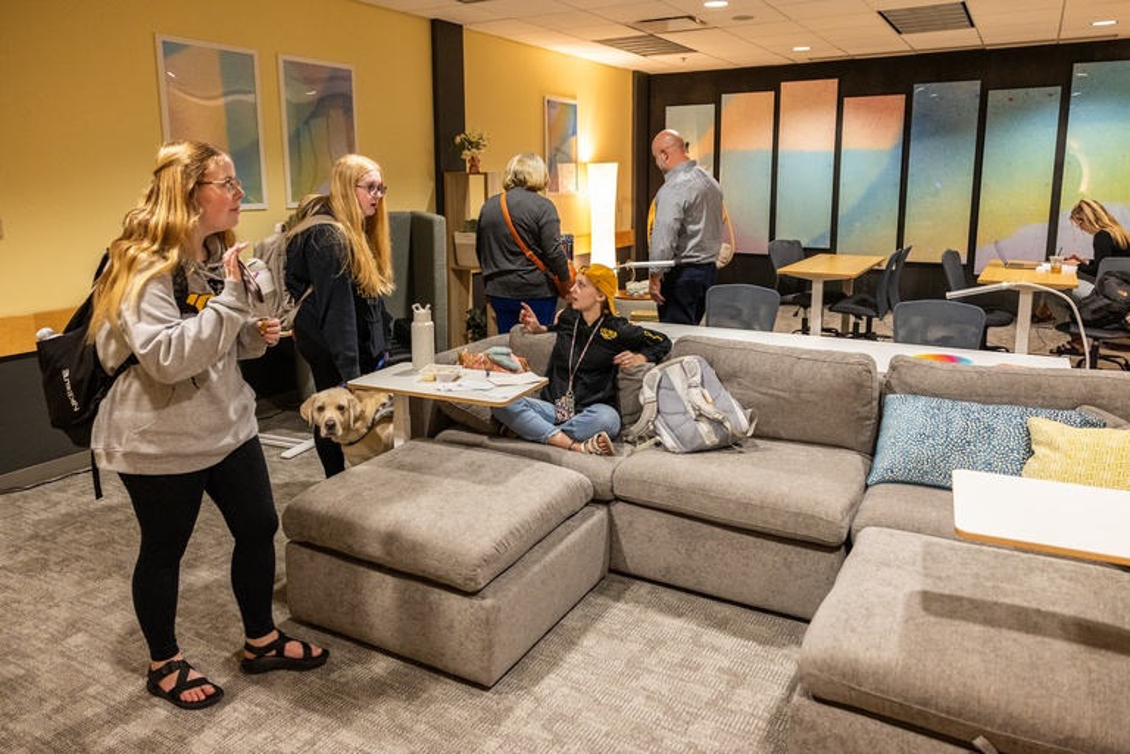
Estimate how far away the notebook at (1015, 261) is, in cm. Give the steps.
Opposite edges: (993, 242), (1038, 265)
Real size ≈ 38.2 cm
Size in pixels = sqrt((1038 - 993)^2 + (265 - 242)^2) = 51 px
Focal length ≈ 880 px
Distance from the camera = focal length * real size / size in pixels = 880 * 38.2 / 51 = 659.1 cm
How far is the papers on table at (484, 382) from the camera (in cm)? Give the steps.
Opposite edges: (436, 381), (545, 379)
Real size ≈ 37.8 cm
Size in pixels = sqrt((545 - 436)^2 + (381 - 379)^2) = 109 px
Distance from the camera = focal length * real size / size in pixels = 880 * 37.8 / 109 = 305.2 cm
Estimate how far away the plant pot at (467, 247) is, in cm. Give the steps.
Opposite edges: (464, 231), (467, 267)
Real size ≈ 26.8 cm
Size in pixels = sqrt((467 - 464)^2 + (267 - 231)^2) = 36 px
Distance from the camera = focal length * real size / size in pixels = 880 * 26.8 / 36 = 655.1 cm
